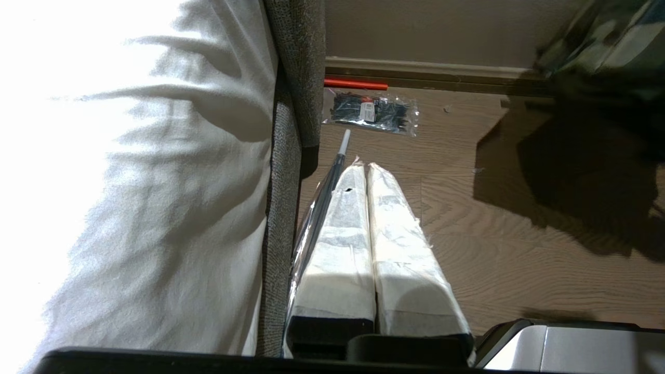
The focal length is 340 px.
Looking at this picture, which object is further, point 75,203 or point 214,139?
point 214,139

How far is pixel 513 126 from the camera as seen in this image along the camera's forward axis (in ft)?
2.556

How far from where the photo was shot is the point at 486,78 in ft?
2.557

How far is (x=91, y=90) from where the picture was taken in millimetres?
159

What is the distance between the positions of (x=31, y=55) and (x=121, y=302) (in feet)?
0.391

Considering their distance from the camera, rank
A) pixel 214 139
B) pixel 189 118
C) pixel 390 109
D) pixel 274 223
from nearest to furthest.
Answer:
pixel 189 118 < pixel 214 139 < pixel 274 223 < pixel 390 109

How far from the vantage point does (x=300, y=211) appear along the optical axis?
2.373 ft

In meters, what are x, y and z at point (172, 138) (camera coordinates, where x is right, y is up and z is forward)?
(-0.088, 0.030, 0.185)

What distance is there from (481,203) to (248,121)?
23.27 inches

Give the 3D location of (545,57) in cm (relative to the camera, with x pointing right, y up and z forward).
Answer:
(46.1, 29.3, 72.0)

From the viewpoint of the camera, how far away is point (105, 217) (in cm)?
14.9

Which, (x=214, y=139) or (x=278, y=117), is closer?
(x=214, y=139)

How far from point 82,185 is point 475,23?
724mm

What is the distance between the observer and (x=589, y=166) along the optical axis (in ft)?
2.448

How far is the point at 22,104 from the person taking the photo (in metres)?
0.145

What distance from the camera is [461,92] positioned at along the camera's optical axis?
0.814m

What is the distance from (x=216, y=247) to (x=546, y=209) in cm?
72.1

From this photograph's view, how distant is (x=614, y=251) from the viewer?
687mm

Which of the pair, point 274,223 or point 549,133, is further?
point 549,133

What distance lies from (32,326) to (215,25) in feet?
0.639

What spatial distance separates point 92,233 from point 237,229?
0.455 feet

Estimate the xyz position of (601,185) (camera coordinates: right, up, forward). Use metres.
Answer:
(0.591, 0.019, 0.733)

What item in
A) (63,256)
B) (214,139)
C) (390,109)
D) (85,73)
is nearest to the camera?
(63,256)
